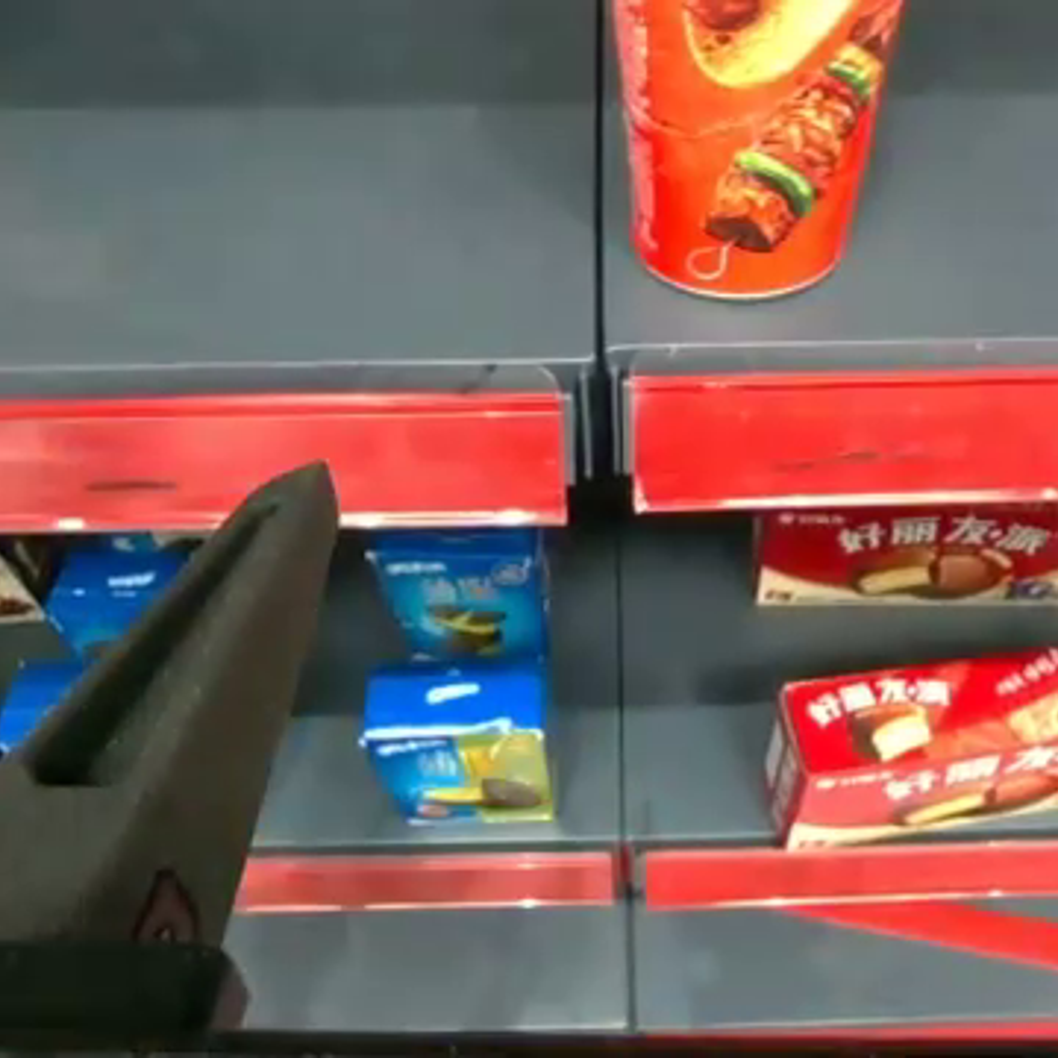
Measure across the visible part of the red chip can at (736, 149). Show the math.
Physical size ~ 6.7 cm
Opposite edges: (630, 149), (868, 149)
Size in the image = 868 - 630 = 238 px
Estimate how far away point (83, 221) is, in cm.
31.8
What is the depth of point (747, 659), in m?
0.664
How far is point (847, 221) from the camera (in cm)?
29.4
